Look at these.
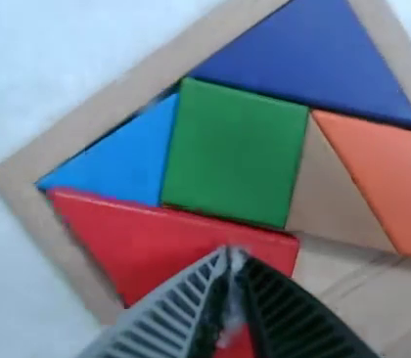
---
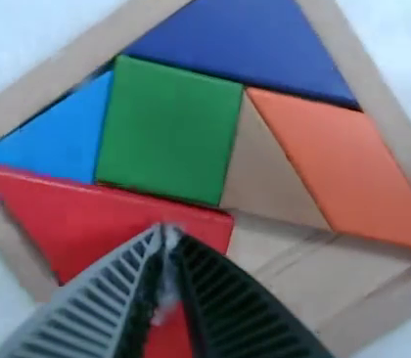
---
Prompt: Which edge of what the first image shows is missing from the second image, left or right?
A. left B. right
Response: A

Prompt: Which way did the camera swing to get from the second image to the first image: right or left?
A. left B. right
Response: A

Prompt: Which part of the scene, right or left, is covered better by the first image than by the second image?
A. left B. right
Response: A

